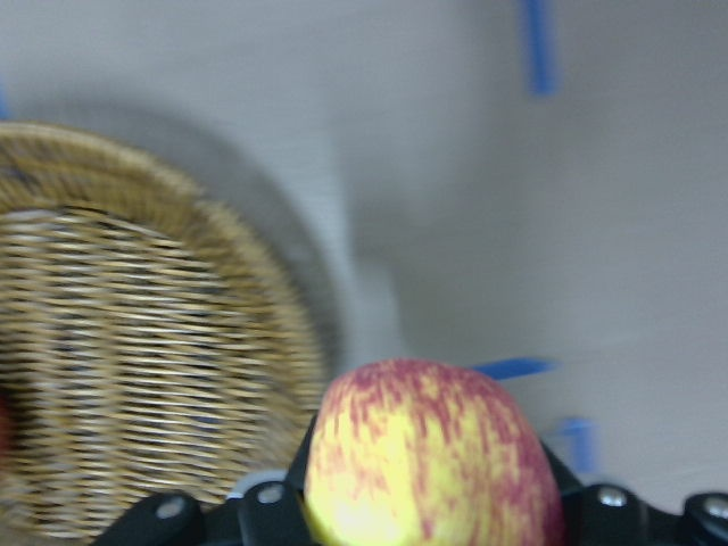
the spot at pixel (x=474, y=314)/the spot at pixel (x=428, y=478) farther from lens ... the spot at pixel (x=474, y=314)
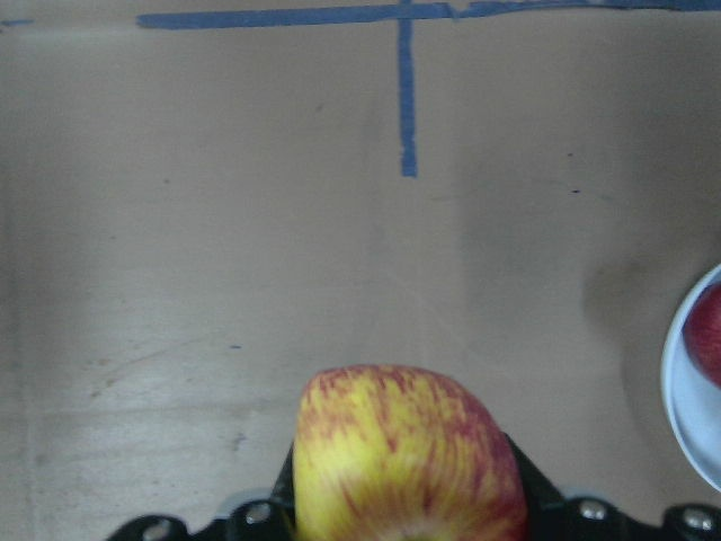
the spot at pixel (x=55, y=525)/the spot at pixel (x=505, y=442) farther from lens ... the spot at pixel (x=55, y=525)
